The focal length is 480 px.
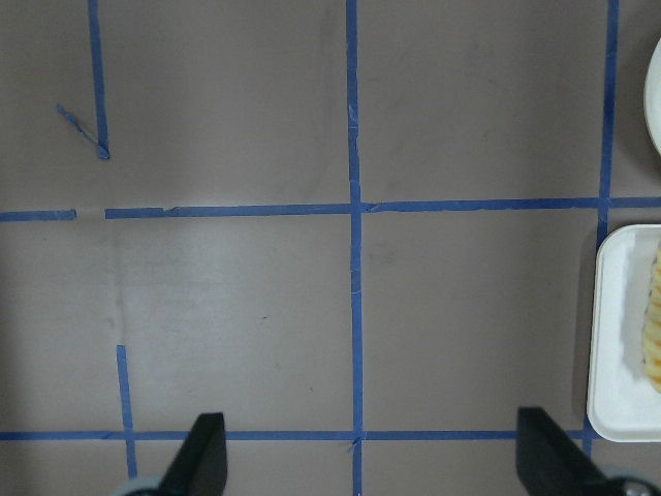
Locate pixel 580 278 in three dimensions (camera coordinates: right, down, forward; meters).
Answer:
(0.244, 0.028, 0.469)

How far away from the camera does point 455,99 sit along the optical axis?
447 mm

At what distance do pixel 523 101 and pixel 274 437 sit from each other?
419 mm

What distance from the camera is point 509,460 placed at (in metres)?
0.504

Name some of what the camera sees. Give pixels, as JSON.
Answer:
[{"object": "bread", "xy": [653, 329]}]

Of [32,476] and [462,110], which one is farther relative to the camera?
[32,476]

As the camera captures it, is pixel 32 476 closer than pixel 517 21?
No

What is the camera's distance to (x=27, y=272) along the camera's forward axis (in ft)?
1.598

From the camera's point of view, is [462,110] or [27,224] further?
[27,224]

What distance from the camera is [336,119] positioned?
0.454 meters

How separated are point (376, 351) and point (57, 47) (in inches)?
16.83

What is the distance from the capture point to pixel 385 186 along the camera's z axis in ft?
1.517

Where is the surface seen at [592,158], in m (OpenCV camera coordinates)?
(0.245, -0.086, 0.451)

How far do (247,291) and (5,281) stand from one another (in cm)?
24.8

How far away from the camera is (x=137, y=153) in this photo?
1.526 feet

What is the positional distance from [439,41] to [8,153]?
42.8cm

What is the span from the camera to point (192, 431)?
0.133 metres

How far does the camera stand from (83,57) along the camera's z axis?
453 millimetres
